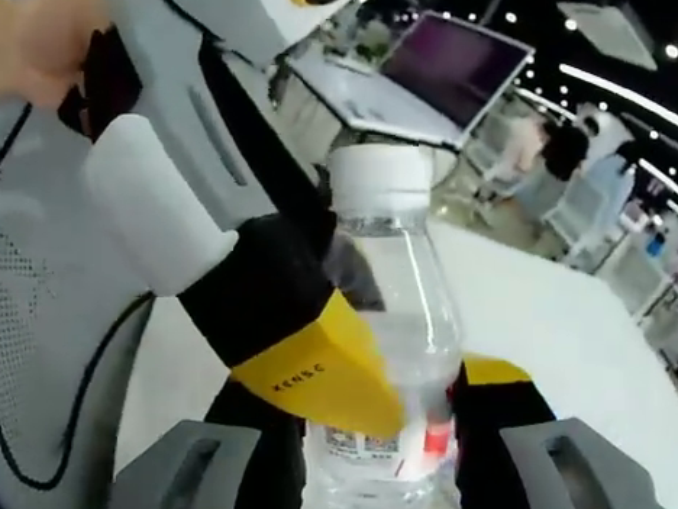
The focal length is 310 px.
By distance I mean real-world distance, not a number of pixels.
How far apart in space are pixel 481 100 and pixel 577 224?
204.3 centimetres

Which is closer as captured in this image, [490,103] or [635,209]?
[490,103]

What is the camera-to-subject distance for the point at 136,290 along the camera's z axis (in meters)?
0.219

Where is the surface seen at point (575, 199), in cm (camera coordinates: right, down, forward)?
(181.8, -38.6, 183.1)

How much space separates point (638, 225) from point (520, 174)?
1524mm

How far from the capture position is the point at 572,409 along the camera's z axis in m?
0.292

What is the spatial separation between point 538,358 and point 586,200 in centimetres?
215.1

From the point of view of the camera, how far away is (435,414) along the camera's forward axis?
81 millimetres

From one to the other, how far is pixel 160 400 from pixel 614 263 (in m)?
2.654

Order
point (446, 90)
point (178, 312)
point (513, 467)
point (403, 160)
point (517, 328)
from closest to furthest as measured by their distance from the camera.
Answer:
point (513, 467)
point (403, 160)
point (178, 312)
point (517, 328)
point (446, 90)

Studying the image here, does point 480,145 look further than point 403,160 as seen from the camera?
Yes

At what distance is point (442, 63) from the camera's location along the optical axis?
523 millimetres

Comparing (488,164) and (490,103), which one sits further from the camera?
(488,164)

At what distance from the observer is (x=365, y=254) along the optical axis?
84 mm

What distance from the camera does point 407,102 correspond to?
0.565 metres

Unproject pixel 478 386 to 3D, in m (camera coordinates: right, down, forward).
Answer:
(0.039, 0.039, 0.077)

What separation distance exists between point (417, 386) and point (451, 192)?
113.10 inches

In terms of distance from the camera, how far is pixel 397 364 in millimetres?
81

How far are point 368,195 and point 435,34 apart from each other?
2.285 feet

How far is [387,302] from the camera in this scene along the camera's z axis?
0.273 ft

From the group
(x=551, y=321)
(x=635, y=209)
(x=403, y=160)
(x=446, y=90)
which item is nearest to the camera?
(x=403, y=160)

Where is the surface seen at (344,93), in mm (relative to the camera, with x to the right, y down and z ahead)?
(3, -270, 469)

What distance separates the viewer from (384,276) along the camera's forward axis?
0.084 m
